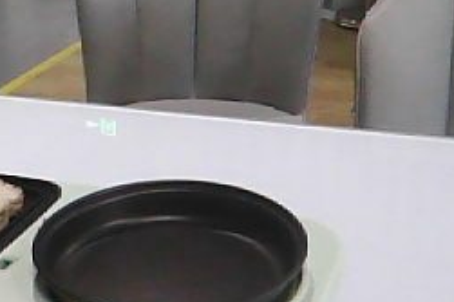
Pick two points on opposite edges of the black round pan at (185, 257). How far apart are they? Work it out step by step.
Physical span ≈ 15.5 cm
Edge pixels: (35, 260), (302, 260)
Apparent span = 302 - 35 = 267 px
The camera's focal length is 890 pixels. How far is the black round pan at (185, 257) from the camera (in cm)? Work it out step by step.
Distance from the camera = focal length · physical span / apparent span = 890 · 15.5 / 267 = 51.7 cm
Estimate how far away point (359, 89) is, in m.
1.233
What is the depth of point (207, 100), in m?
1.859
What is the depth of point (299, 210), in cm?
73.5
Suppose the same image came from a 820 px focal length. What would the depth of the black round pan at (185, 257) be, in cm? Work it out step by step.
Distance from the camera = focal length · physical span / apparent span = 820 · 15.5 / 267 = 47.6 cm
